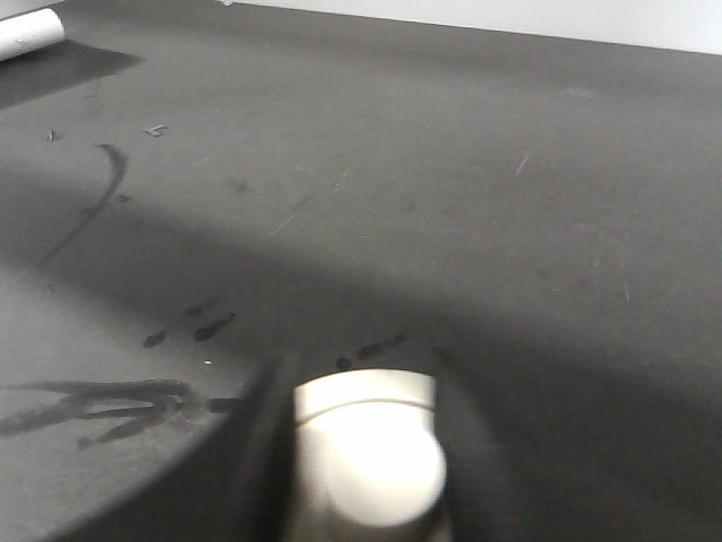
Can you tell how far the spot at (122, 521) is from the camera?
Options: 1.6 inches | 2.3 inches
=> 2.3 inches
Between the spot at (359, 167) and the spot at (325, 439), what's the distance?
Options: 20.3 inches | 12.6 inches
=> 12.6 inches
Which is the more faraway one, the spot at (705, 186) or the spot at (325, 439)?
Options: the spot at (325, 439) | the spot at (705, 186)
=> the spot at (705, 186)
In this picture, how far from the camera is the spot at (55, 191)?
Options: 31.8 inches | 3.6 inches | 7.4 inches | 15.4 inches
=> 15.4 inches
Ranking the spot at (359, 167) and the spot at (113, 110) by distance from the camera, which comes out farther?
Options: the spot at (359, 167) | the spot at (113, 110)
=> the spot at (113, 110)
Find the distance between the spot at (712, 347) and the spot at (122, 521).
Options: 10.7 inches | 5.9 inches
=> 10.7 inches
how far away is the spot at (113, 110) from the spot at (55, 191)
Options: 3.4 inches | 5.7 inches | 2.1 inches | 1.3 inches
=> 5.7 inches
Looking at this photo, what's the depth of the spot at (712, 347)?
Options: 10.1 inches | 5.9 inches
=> 10.1 inches
